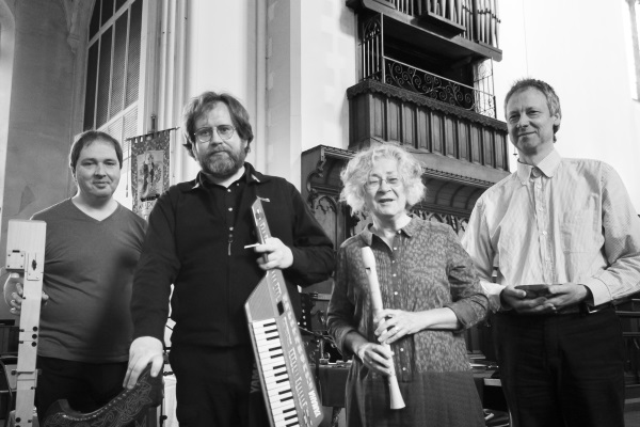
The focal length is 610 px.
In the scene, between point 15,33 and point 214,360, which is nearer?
point 214,360

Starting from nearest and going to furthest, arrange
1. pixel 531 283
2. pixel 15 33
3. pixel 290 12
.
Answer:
pixel 531 283 < pixel 290 12 < pixel 15 33

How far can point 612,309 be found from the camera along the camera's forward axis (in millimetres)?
2037

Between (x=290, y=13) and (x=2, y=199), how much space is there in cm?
532

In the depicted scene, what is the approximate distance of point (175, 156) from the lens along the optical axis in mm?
6133

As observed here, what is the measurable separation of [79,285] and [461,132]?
20.0 feet

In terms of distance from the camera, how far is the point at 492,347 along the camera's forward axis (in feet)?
21.4

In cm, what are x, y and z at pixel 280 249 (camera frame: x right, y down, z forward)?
(-12, 10, 177)

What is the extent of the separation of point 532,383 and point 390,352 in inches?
21.1

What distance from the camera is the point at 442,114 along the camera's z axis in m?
7.52

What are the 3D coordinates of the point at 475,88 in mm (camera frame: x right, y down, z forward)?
(2114, -1707, 8297)

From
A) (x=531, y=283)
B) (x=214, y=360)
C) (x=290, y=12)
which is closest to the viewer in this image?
(x=214, y=360)

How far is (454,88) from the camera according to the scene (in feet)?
26.5

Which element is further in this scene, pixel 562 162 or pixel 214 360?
pixel 562 162

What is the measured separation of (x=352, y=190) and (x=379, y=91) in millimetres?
4967

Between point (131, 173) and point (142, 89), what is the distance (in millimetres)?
1347

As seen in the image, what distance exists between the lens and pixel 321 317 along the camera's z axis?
5074 mm

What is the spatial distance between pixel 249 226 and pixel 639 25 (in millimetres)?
12400

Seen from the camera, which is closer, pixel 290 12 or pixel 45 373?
pixel 45 373

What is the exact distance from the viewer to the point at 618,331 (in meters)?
2.00

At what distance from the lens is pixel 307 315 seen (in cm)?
426

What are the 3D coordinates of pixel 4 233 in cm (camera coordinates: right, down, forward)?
(-466, 29, 900)

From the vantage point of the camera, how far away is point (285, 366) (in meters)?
1.69
